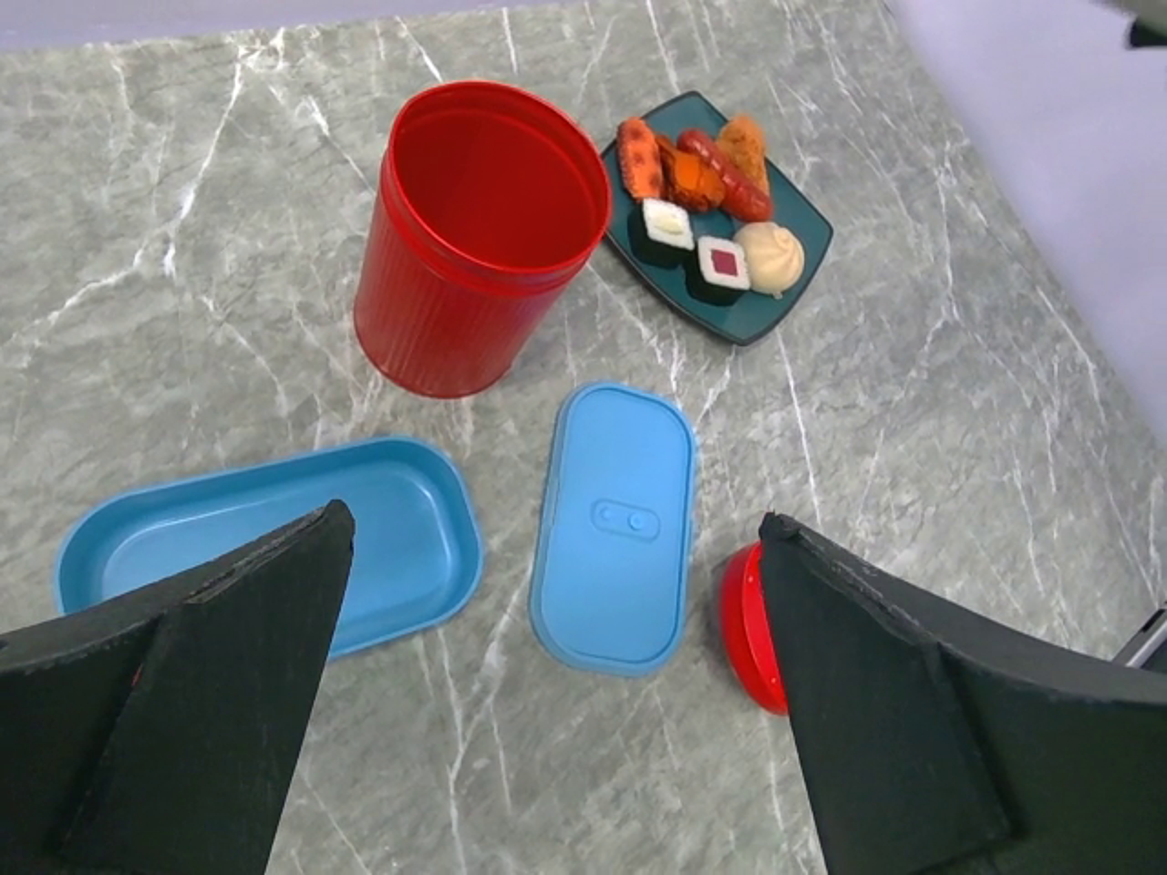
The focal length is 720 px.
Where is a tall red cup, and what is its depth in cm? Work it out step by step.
Location: (493, 208)
Endpoints: (455, 397), (515, 87)
Size in pixels = √((515 − 455)² + (397 − 87)²) = 316 px
Physical size ≈ 17.6 cm
Depth = focal length × physical size / size in pixels = 720 × 17.6 / 316 = 40.1 cm
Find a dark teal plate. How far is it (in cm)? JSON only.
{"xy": [743, 323], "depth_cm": 53.2}
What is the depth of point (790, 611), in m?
0.128
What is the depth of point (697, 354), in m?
0.532
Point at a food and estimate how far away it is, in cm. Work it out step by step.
Location: (775, 259)
Endpoints: (761, 223), (785, 290)
Size in pixels = √((785 − 761)² + (290 − 223)²) = 71 px
Physical size ≈ 5.4 cm
Depth = focal length × physical size / size in pixels = 720 × 5.4 / 71 = 54.8 cm
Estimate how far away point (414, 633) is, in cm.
39.7
